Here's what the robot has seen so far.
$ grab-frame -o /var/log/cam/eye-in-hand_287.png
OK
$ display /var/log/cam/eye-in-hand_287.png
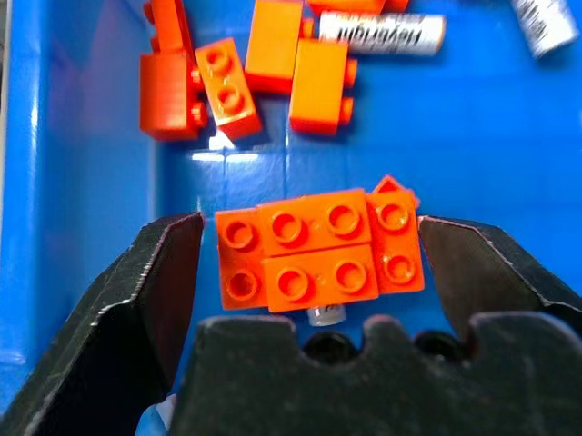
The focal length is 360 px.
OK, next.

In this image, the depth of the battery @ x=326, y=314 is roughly 12.4 cm.
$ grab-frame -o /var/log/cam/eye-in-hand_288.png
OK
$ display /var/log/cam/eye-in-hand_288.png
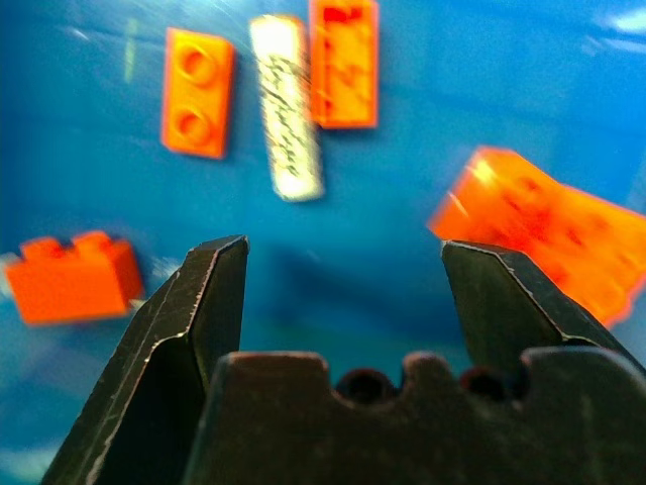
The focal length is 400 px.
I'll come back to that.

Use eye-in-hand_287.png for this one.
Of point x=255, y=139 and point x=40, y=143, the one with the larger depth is point x=255, y=139.
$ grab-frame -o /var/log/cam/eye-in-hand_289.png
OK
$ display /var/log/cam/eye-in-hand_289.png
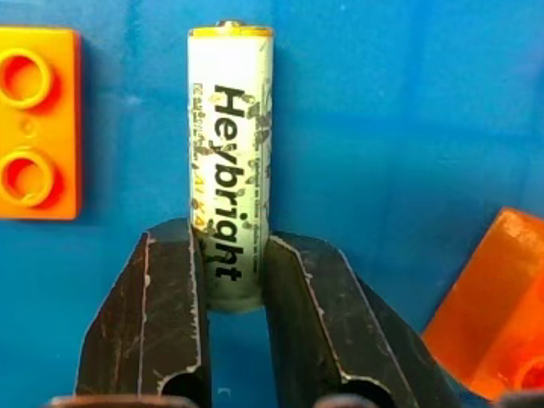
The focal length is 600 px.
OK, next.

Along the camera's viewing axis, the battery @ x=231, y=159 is 10.5 cm out.
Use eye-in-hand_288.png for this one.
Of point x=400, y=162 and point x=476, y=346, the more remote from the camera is point x=400, y=162.
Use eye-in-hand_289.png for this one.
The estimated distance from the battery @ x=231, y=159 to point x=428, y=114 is 4.0 cm.
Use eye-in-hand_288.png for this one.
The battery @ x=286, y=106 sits 11.1 cm from the camera.
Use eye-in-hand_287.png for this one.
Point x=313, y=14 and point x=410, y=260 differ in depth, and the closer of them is point x=410, y=260.
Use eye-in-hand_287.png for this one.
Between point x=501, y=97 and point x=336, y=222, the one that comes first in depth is point x=336, y=222.
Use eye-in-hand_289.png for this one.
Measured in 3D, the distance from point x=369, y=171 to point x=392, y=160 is 0.5 cm.
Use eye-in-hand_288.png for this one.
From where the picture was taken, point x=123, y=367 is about 6.1 cm away.
